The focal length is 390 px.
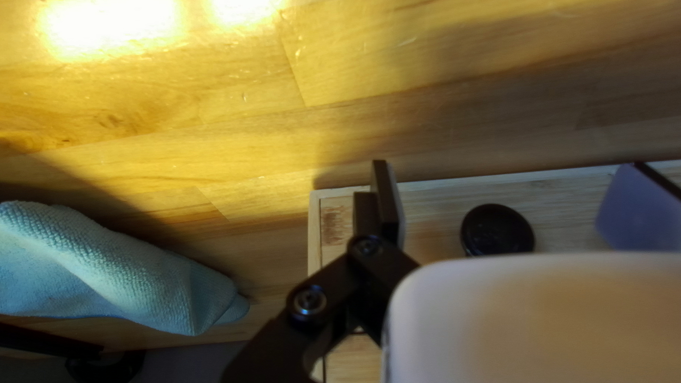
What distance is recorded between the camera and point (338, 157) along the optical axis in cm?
19.3

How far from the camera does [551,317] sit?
66 millimetres

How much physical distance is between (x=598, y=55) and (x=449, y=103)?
0.185 ft

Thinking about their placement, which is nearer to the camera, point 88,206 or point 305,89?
point 305,89

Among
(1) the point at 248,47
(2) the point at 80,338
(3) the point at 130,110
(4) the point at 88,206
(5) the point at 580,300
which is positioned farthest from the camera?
(2) the point at 80,338

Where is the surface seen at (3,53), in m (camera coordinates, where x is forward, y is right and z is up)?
(0.131, -0.117, 0.048)

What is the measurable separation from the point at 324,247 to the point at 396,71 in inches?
3.56

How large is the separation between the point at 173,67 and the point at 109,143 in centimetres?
6.1

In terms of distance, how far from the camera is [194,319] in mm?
281

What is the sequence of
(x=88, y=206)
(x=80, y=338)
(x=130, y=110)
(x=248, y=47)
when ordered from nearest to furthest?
(x=248, y=47)
(x=130, y=110)
(x=88, y=206)
(x=80, y=338)

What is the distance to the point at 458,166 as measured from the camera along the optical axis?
205 mm

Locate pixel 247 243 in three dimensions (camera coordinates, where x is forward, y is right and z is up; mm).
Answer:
(277, -67, -38)

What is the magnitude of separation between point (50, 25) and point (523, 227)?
0.622 ft

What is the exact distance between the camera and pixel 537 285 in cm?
7.2

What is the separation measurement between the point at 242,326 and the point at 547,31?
482 mm

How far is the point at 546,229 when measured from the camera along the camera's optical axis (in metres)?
0.185

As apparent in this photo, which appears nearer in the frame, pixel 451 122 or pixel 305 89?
pixel 305 89

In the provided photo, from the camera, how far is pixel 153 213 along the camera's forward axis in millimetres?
231

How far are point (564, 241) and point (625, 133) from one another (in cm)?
6.2

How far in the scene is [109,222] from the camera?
0.784ft

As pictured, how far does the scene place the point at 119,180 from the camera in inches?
7.89

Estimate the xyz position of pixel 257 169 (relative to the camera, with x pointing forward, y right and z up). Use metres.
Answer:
(0.198, -0.043, 0.011)

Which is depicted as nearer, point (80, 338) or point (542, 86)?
point (542, 86)
